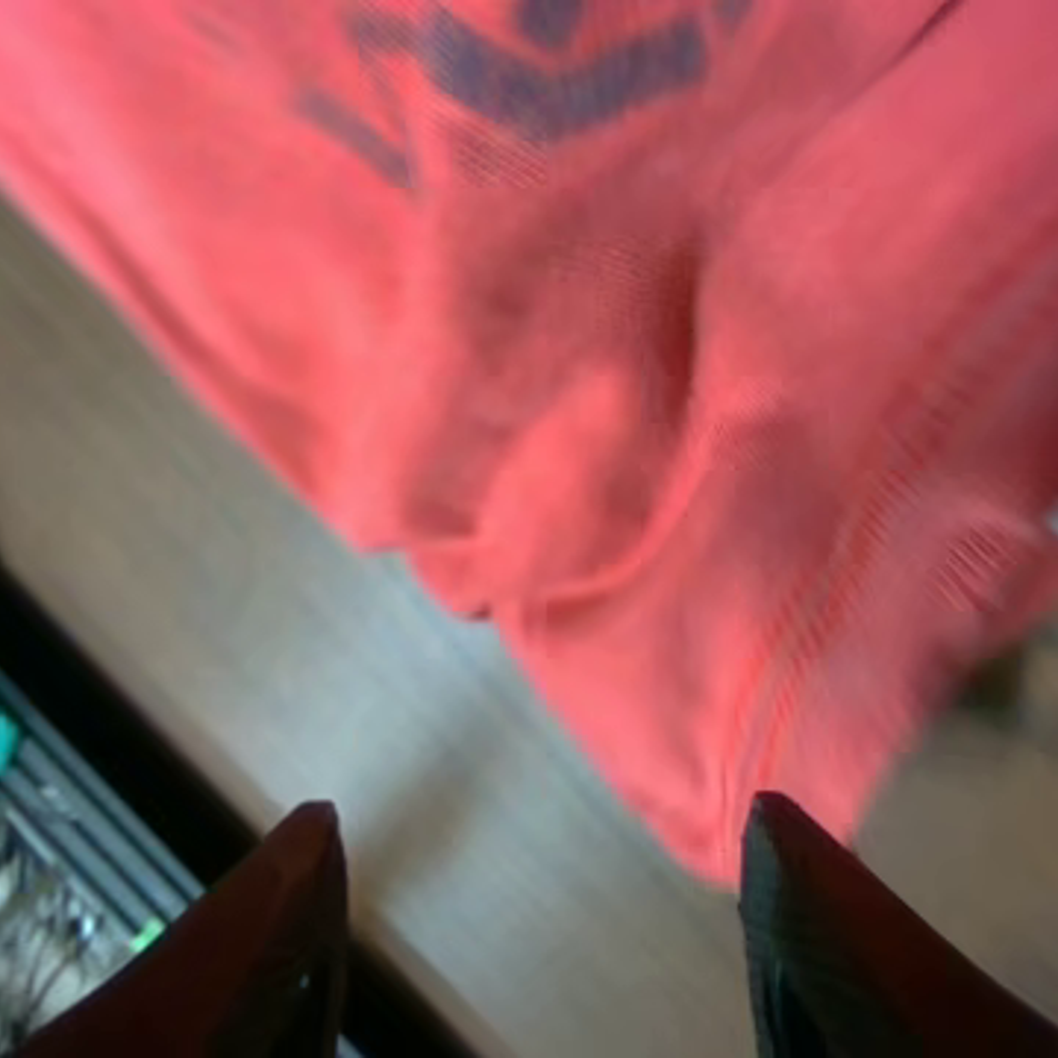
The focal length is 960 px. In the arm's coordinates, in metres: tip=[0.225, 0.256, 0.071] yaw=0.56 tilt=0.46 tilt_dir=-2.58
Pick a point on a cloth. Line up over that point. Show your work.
Cloth: at (680, 298)
Spot straight below the gripper: (755, 550)
Gap right in the picture ≈ -0.017 m
Gap up in the picture ≈ 0.040 m
Picture right, in the arm's axes = (cos(yaw), sin(yaw)) = (cos(0.56), sin(0.56)) = (0.847, 0.531)
Picture up, in the arm's axes = (-sin(yaw), cos(yaw)) = (-0.531, 0.847)
Move = gap right × picture right + gap up × picture up = -0.017 × (0.847, 0.531) + 0.040 × (-0.531, 0.847) = (-0.036, 0.025) m
Goal = tip + move = (0.225, 0.256) + (-0.036, 0.025) = (0.189, 0.281) m
Distance to move = √((-0.036)² + 0.025²) = 0.044 m
Already lined up (within 0.02 m)? 0.044 ≥ 0.02, so no
